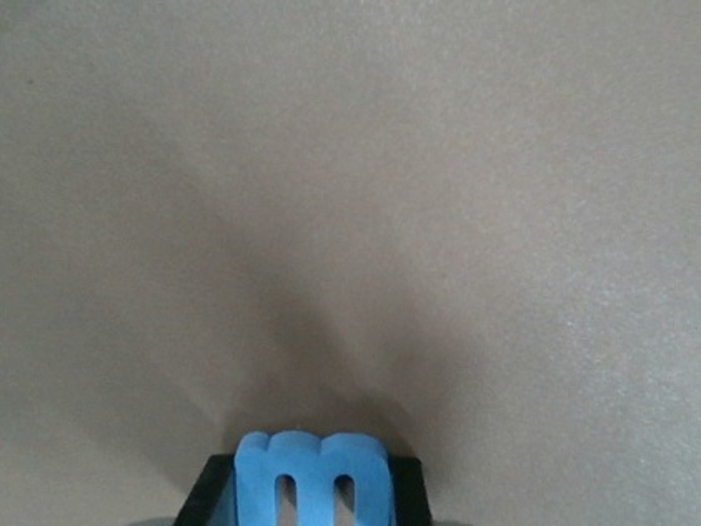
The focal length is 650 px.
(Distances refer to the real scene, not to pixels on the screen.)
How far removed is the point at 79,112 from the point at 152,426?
0.075 meters

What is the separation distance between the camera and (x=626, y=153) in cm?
13.6

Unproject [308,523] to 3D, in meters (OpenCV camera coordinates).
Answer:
(-0.009, 0.059, 0.143)

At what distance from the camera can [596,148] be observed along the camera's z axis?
5.38 inches

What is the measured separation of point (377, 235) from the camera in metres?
0.143

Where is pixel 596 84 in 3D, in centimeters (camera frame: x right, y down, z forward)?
(5.1, -3.7, 13.4)

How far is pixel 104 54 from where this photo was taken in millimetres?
140

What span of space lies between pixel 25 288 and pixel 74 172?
0.030 meters

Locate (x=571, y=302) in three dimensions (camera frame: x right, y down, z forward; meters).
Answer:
(0.049, 0.009, 0.142)

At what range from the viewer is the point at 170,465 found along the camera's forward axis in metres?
0.156

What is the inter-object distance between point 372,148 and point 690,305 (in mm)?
78

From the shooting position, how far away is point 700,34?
131 millimetres

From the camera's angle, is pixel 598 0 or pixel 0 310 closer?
pixel 598 0

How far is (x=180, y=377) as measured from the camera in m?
0.152

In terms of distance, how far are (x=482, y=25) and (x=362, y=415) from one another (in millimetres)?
90

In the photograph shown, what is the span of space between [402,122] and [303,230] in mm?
32

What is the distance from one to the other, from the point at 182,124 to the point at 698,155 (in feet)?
0.363

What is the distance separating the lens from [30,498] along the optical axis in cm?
16.0

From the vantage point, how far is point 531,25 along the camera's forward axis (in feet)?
0.438
